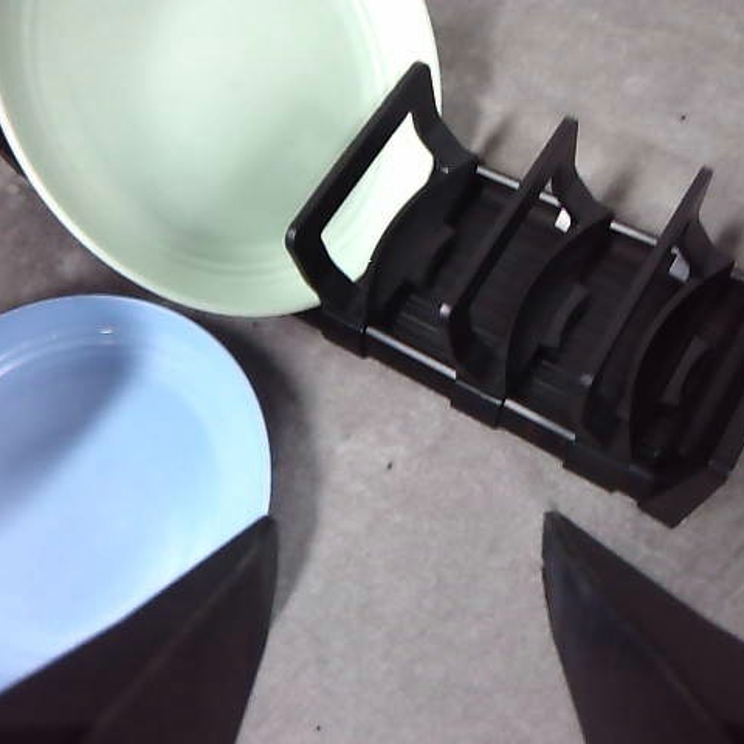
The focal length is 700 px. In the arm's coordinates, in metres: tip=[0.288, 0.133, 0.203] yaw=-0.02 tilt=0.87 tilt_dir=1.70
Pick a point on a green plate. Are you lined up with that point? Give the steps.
Green plate: pixel (192, 138)
Going straight down, the gripper lands at: (477, 652)
Gap right in the image ≈ -0.107 m
Gap up in the image ≈ 0.194 m
Image right, in the arm's axes = (cos(yaw), sin(yaw)) = (cos(-0.02), sin(-0.02)) = (1.000, -0.020)
Image up, in the arm's axes = (-sin(yaw), cos(yaw)) = (0.020, 1.000)
Move = gap right × image right + gap up × image up = -0.107 × (1.000, -0.020) + 0.194 × (0.020, 1.000) = (-0.103, 0.196) m
Goal = tip + move = (0.288, 0.133) + (-0.103, 0.196) = (0.185, 0.329) m
Distance to move = √((-0.103)² + 0.196²) = 0.221 m
Lined up (within 0.02 m)? 0.221 ≥ 0.02, so no
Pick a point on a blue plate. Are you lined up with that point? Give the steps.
Blue plate: pixel (68, 481)
Going straight down, the gripper lands at: (477, 652)
Gap right in the image ≈ -0.180 m
Gap up in the image ≈ 0.071 m
Image right, in the arm's axes = (cos(yaw), sin(yaw)) = (cos(-0.02), sin(-0.02)) = (1.000, -0.020)
Image up, in the arm's axes = (-sin(yaw), cos(yaw)) = (0.020, 1.000)
Move = gap right × image right + gap up × image up = -0.180 × (1.000, -0.020) + 0.071 × (0.020, 1.000) = (-0.179, 0.075) m
Goal = tip + move = (0.288, 0.133) + (-0.179, 0.075) = (0.109, 0.208) m
Distance to move = √((-0.179)² + 0.075²) = 0.194 m
Lined up (within 0.02 m)? 0.194 ≥ 0.02, so no
